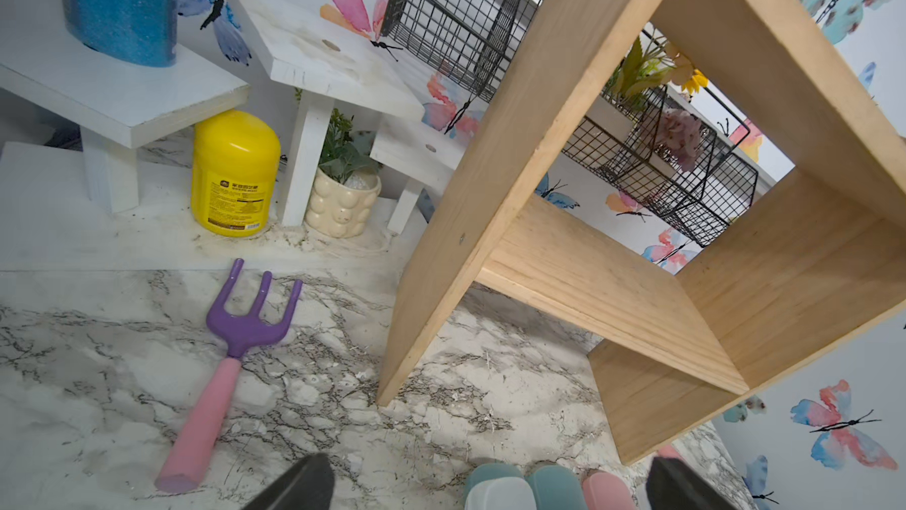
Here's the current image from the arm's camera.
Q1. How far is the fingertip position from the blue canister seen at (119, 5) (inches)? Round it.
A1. about 16 inches

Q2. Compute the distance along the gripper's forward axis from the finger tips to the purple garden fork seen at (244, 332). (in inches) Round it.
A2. about 9 inches

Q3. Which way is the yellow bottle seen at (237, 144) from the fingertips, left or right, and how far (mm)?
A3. 248 millimetres to the left

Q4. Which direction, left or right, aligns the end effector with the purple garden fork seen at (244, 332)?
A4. left

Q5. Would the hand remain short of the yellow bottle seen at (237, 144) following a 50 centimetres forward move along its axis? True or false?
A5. false

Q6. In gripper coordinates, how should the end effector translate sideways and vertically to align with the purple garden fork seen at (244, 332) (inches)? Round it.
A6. 10 inches to the left and 4 inches down

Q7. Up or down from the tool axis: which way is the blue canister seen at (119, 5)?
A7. up

